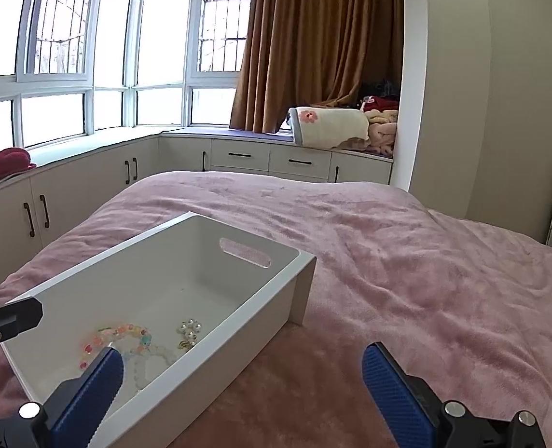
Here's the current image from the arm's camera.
Question: farther from camera: the bed at [412, 278] or the point at [172, 114]? Reply in plain English.
Answer: Comparing how far the bed at [412, 278] and the point at [172, 114] are from the camera, the farther is the point at [172, 114].

Question: Camera-wise, the point at [459, 157] or the point at [433, 370], which is closer? Reply in plain English.
Answer: Of the point at [459, 157] and the point at [433, 370], the one in front from the camera's view is the point at [433, 370].

Question: Nearer to camera: the point at [317, 157], or the point at [138, 408]? Reply in plain English.
Answer: In this photo, of the point at [317, 157] and the point at [138, 408], the one closer to the camera is the point at [138, 408].

Question: How far does the point at [104, 339] lie from the point of view of this shot? No need to be exact. Reply in plain English.
Answer: The distance between the lens and the point at [104, 339] is 0.27 m.

Question: What distance separates the point at [110, 315] from the camera? No need to be exact. Reply in plain English.
Answer: From the lens, the point at [110, 315] is about 0.29 m away.

